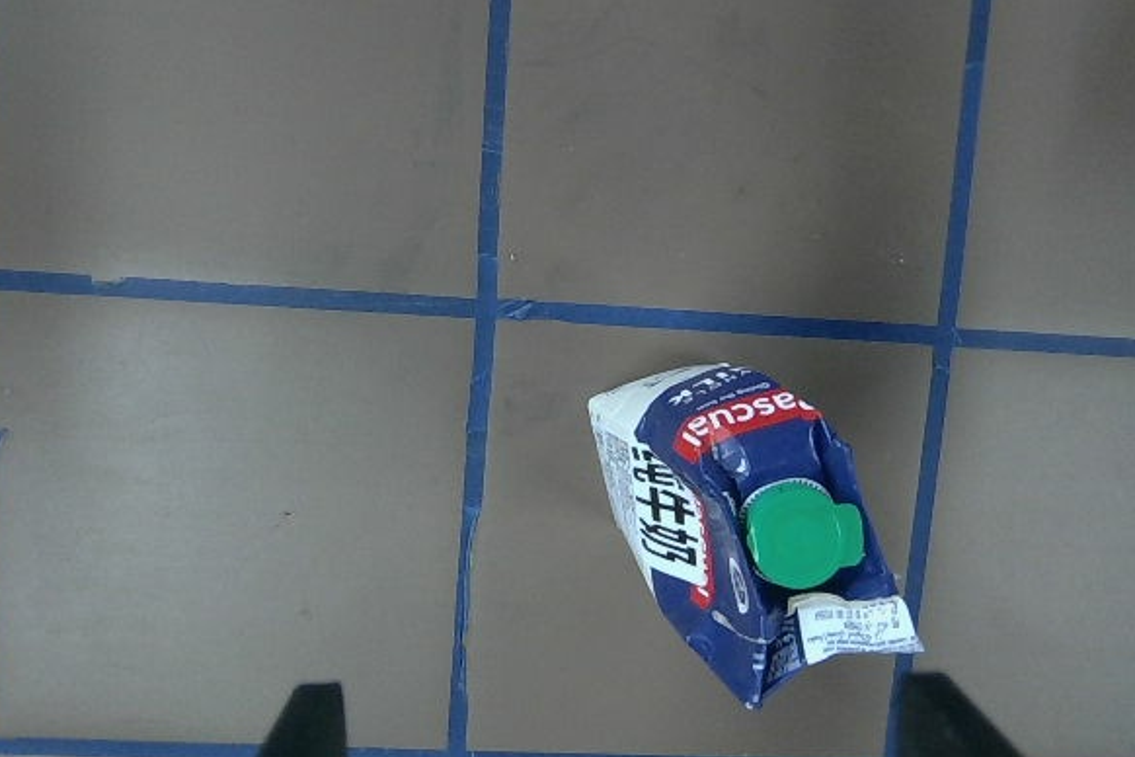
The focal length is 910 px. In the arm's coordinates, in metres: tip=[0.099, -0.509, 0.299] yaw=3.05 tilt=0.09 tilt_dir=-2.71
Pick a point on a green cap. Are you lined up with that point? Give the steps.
Green cap: pixel (806, 535)
Where the gripper would land: (534, 454)
Offset right in the image ≈ 0.072 m
Offset up in the image ≈ 0.002 m
Image right, in the arm's axes = (cos(yaw), sin(yaw)) = (cos(3.05), sin(3.05)) = (-0.996, 0.091)
Image up, in the arm's axes = (-sin(yaw), cos(yaw)) = (-0.091, -0.996)
Move = offset right × image right + offset up × image up = 0.072 × (-0.996, 0.091) + 0.002 × (-0.091, -0.996) = (-0.072, 0.005) m
Target = tip + move = (0.099, -0.509) + (-0.072, 0.005) = (0.027, -0.504) m
Distance to move = √((-0.072)² + 0.005²) = 0.072 m
Lined up (within 0.02 m)? 0.072 ≥ 0.02, so no
